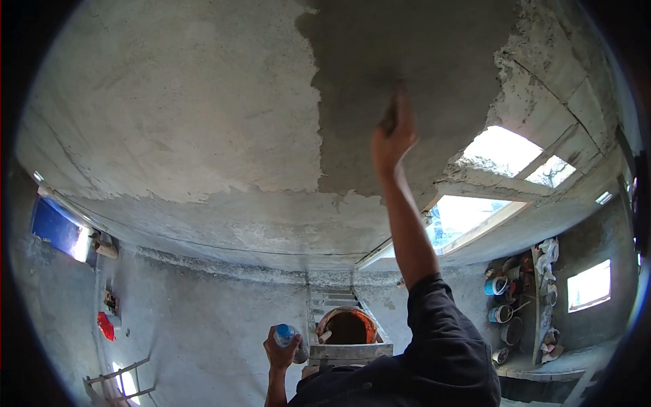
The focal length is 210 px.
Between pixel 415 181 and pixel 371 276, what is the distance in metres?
2.127

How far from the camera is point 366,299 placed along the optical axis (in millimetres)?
2308

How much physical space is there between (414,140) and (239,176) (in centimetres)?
55.7

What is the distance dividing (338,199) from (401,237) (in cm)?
44.4

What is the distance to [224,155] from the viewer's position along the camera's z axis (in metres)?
0.541

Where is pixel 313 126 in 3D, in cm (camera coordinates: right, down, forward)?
(-3.6, -17.7, 46.1)

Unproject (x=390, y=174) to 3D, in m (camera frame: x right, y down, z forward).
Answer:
(0.105, -0.049, 0.345)

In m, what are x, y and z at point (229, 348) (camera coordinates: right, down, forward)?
(-1.184, 1.723, 1.827)

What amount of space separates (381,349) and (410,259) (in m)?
0.591

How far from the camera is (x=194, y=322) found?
186.4cm

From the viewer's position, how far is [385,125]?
0.305m

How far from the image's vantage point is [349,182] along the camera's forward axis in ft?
2.246

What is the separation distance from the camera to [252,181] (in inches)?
26.68

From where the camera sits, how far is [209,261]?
224.7cm

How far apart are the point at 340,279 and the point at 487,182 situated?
6.947 ft

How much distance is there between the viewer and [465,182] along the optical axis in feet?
2.191

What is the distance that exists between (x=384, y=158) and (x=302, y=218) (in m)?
0.689

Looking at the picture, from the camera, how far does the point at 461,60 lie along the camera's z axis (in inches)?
10.09
